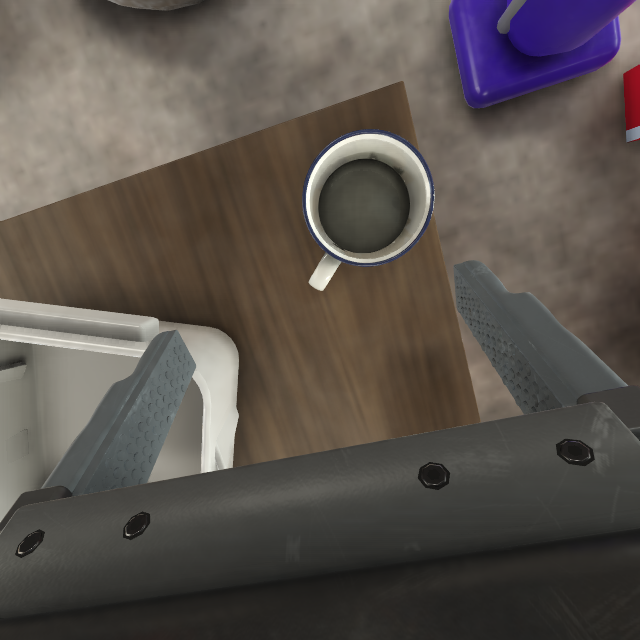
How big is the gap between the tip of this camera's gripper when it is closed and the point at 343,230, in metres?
0.199

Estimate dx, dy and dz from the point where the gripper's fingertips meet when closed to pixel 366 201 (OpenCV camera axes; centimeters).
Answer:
(4.2, -10.2, 17.5)

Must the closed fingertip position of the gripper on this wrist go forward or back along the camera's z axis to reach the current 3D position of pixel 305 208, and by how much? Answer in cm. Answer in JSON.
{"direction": "forward", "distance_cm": 10.6}

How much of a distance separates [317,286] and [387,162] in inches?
4.76

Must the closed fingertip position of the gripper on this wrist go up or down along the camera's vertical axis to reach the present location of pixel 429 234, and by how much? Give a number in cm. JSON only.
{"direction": "up", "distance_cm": 7.4}

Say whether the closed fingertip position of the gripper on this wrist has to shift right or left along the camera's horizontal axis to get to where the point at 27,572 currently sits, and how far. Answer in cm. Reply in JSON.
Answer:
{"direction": "left", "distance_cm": 4.6}

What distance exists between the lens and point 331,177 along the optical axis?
0.327 meters

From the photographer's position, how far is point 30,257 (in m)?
0.368

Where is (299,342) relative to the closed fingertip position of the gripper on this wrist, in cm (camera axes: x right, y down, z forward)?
(-1.8, 2.2, 21.2)

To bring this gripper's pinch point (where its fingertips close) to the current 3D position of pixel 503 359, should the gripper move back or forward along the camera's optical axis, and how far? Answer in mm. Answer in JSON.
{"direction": "back", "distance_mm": 47}

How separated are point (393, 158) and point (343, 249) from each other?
0.258 ft

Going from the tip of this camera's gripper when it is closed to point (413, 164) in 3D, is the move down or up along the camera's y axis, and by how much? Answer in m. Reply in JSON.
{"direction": "up", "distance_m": 0.105}

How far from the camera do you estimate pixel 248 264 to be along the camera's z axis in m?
0.353

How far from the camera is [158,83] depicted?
0.787 metres

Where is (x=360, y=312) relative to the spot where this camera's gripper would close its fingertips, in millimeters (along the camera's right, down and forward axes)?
(40, -6, 200)

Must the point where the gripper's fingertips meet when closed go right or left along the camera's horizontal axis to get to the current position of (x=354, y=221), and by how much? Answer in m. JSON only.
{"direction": "right", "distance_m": 0.032}

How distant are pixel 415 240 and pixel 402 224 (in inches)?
3.08

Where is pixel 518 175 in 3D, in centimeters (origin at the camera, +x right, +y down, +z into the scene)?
(40.2, -29.2, 77.4)

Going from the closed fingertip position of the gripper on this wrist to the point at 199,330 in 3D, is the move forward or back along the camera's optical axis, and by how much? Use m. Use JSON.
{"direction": "forward", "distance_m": 0.179}

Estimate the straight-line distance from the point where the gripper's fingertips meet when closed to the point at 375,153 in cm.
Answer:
19.7
